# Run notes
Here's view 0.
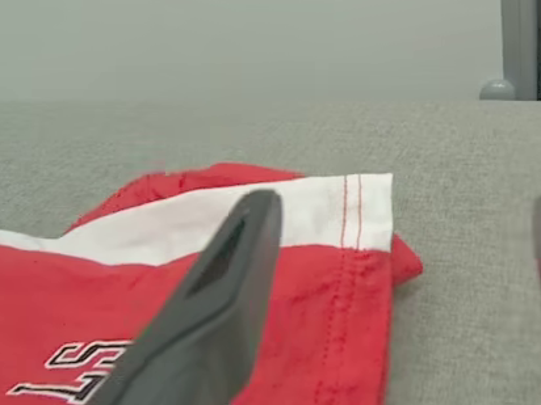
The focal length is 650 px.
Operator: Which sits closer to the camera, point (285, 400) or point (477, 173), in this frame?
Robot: Point (285, 400).
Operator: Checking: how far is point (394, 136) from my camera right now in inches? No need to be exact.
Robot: Approximately 14in.
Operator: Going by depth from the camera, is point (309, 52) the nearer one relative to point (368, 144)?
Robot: No.
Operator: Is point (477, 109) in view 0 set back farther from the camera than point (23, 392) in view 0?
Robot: Yes.
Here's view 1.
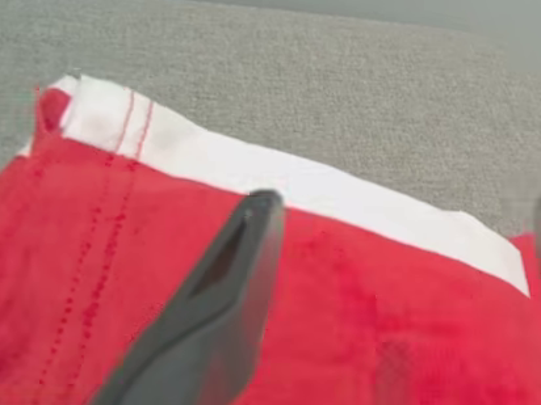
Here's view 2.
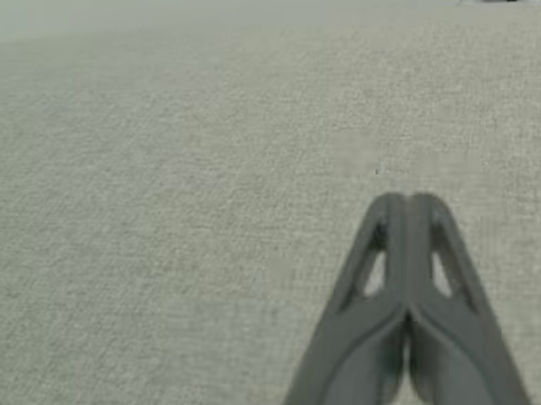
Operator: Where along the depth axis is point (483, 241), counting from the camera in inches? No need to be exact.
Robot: Approximately 8in.
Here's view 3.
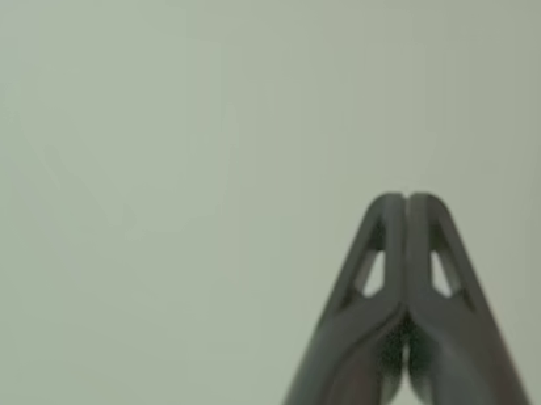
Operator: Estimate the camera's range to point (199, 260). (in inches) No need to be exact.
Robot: Approximately 38in.
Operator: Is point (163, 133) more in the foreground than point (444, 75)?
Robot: No.
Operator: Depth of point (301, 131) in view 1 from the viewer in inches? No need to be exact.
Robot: Approximately 10in.
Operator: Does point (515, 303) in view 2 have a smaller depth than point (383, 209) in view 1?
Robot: Yes.
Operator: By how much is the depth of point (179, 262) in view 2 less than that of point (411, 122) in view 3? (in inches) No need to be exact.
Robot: 20in.
